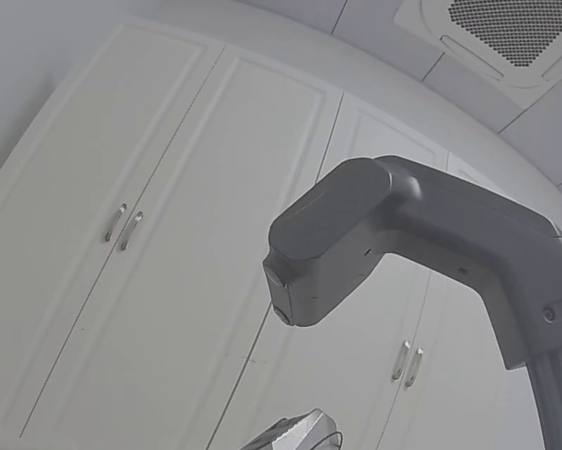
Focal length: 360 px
The distance from the camera to pixel <411, 75> is 176.3 cm.
Pixel <456, 244> appears at a camera distance of 23.4 cm.
The camera is separated from pixel <123, 343> by 72.1 cm.
Pixel <216, 266> lies at a distance from pixel <456, 244> of about 68.6 cm.
Checking pixel <1, 215> against pixel <415, 297>, the farther from the camera turns out to be pixel <415, 297>.
Pixel <33, 335> has a depth from the camera of 65.7 cm.
Pixel <216, 266> lies at roughly 86.3 cm from the camera.
